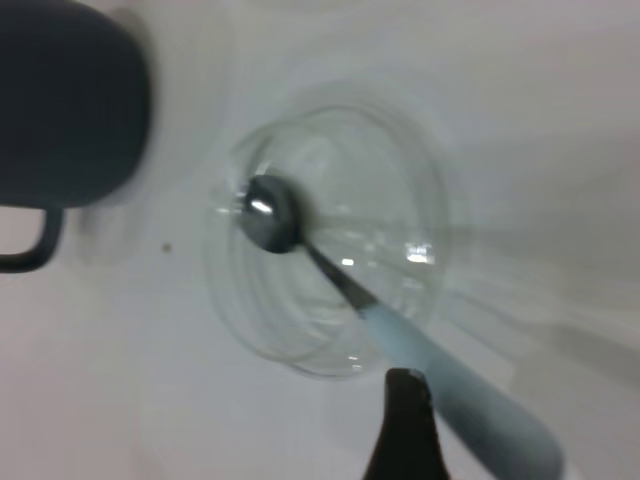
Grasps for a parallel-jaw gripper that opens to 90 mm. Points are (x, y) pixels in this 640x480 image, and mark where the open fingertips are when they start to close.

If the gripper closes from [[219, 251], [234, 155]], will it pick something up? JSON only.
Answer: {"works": false, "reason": "misses"}

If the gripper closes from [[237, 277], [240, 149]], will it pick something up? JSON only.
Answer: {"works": false, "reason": "misses"}

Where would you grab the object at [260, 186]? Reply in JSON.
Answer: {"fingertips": [[275, 282], [278, 146]]}

